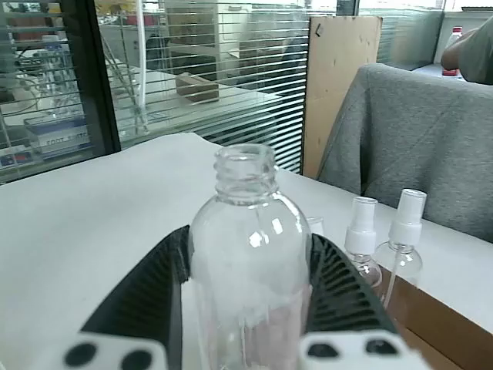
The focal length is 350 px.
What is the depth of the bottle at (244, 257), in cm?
12.4
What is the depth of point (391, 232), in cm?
31.0
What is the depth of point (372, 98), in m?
0.618
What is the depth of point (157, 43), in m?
0.882
